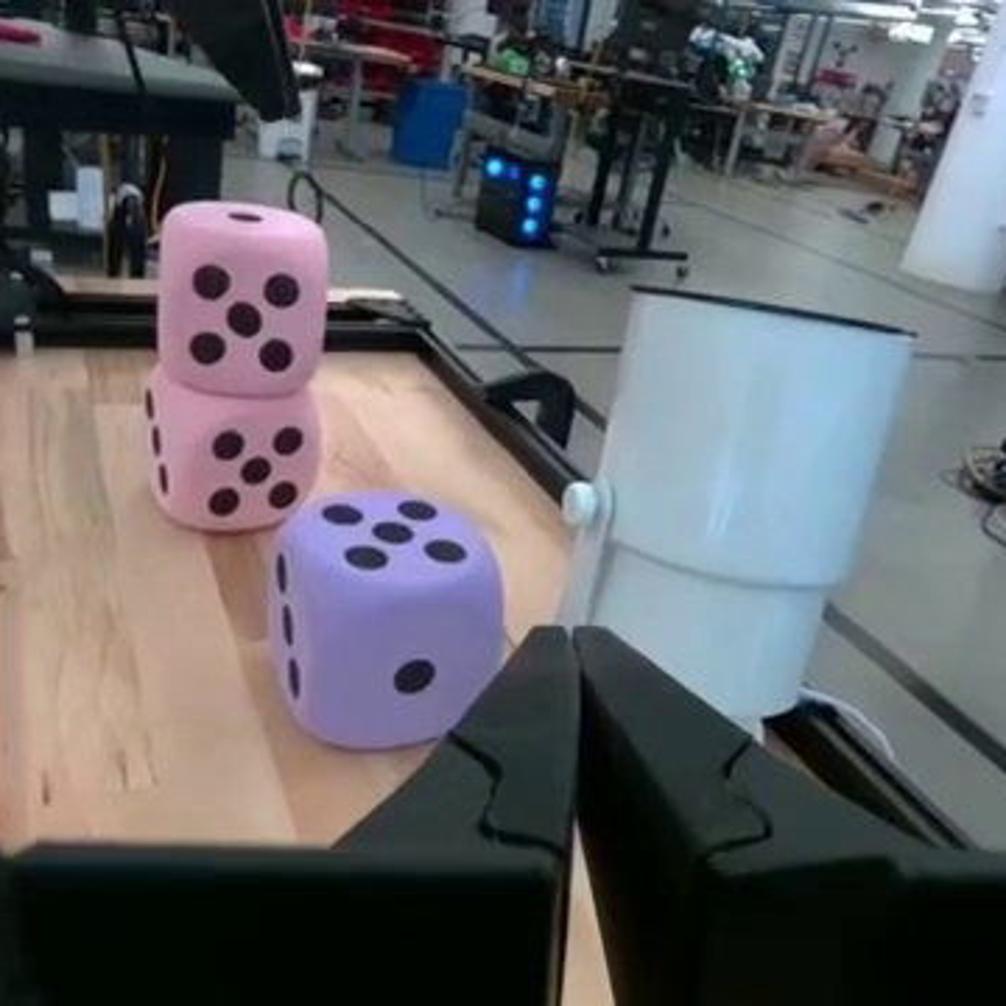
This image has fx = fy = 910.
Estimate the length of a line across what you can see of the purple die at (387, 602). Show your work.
Actual size ≈ 10.5 cm
Opposite edges: (387, 493), (387, 747)
Apparent size = 747 - 493 = 254 px
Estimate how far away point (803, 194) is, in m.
5.689
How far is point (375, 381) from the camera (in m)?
0.729
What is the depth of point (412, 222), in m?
5.005
